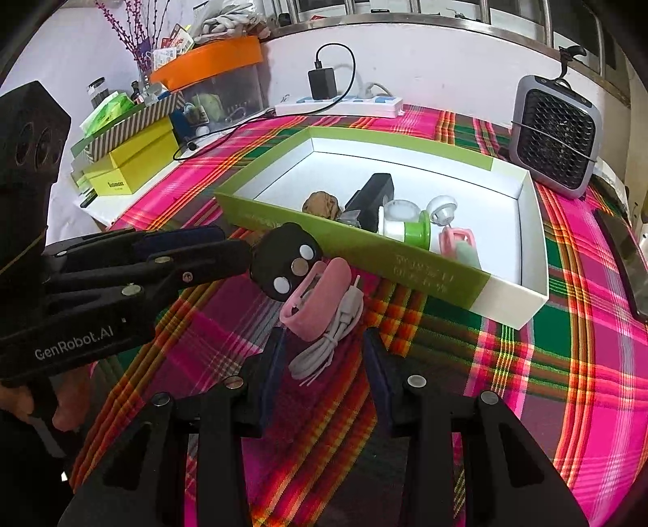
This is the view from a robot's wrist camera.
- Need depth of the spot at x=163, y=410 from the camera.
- The spot at x=163, y=410 sits about 5.8cm away.
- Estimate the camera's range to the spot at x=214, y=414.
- Close to 6.0cm.
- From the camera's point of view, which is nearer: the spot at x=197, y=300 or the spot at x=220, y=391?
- It's the spot at x=220, y=391.
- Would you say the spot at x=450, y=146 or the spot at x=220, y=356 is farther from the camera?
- I think the spot at x=450, y=146.
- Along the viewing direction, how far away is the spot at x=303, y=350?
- 12.9cm or so.
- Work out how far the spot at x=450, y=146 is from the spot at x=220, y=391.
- Around 24.8cm, point to point.
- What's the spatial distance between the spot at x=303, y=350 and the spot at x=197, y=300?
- Roughly 8.9cm.
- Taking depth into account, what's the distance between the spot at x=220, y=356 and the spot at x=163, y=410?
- approx 7.7cm
